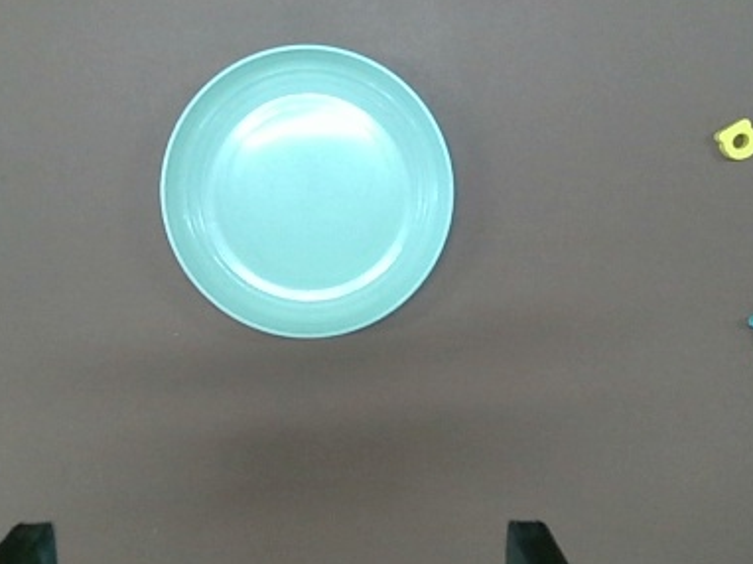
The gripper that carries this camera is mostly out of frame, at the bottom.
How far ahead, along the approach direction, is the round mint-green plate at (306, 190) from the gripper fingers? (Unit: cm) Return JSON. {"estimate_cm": 37.6}
